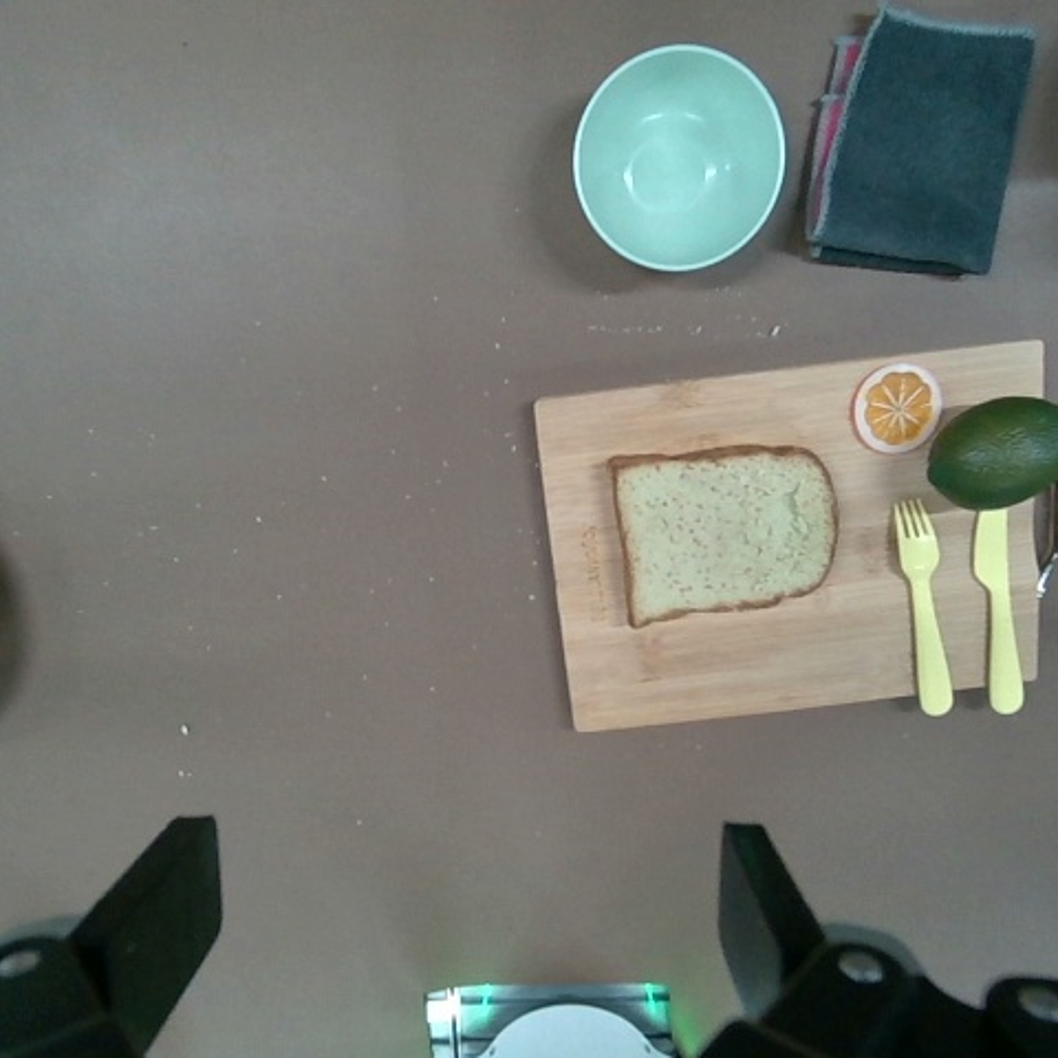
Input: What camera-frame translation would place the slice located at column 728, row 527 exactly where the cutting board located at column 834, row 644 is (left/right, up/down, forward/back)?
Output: Right: 81 mm, down: 81 mm and forward: 32 mm.
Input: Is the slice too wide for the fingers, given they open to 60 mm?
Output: Yes.
